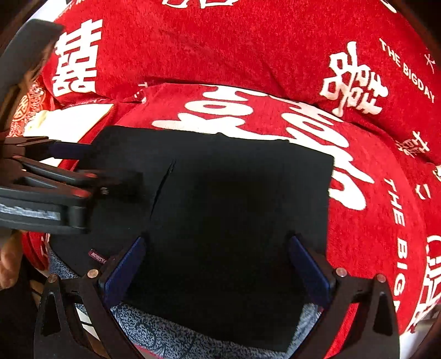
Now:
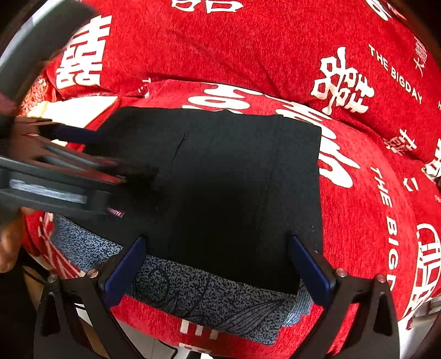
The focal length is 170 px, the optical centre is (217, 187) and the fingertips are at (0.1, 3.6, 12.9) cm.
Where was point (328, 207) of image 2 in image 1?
[337, 237]
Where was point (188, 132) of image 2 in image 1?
[176, 160]
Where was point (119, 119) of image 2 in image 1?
[110, 135]
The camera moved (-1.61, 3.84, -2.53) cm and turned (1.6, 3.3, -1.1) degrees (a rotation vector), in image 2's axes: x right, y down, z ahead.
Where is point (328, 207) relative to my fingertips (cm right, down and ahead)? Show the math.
Same point in image 1: (337, 237)
Lens distortion: too large to triangulate
Estimated depth ~ 18.3 cm
Right of the camera ~ 14.3 cm
Down from the camera ~ 2.5 cm
Offset = (right, down, depth) - fingertips = (14.3, 2.5, 18.3) - (0.1, 3.6, 12.9) = (14.2, -1.1, 5.4) cm
Between the fingers? no
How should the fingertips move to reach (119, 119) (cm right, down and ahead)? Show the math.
Same point in image 1: (110, 135)
Lens distortion: too large to triangulate
Estimated depth ~ 18.5 cm
Right of the camera ~ -13.0 cm
Down from the camera ~ -9.0 cm
Offset = (right, down, depth) - fingertips = (-13.0, -9.0, 18.5) - (0.1, 3.6, 12.9) = (-13.1, -12.6, 5.6) cm
Between the fingers? no
